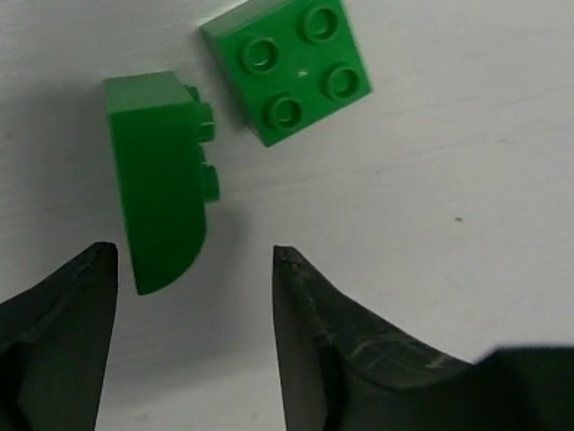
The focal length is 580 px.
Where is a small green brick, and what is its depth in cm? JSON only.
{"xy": [285, 47], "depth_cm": 13.9}
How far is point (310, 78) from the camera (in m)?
0.14
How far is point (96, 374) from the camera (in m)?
0.13
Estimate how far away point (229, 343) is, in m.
0.20
